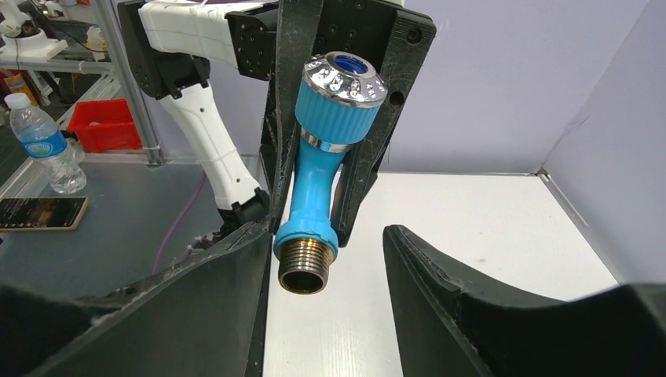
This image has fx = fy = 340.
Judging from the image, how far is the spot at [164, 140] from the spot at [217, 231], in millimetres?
roughly 288 millimetres
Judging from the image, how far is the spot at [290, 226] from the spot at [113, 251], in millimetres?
roughly 642 millimetres
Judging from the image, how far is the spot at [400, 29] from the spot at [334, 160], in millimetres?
roughly 74 millimetres
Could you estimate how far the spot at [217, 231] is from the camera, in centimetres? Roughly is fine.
roughly 69 centimetres
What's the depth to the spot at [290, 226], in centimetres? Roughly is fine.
roughly 14 centimetres
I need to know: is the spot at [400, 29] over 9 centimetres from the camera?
yes
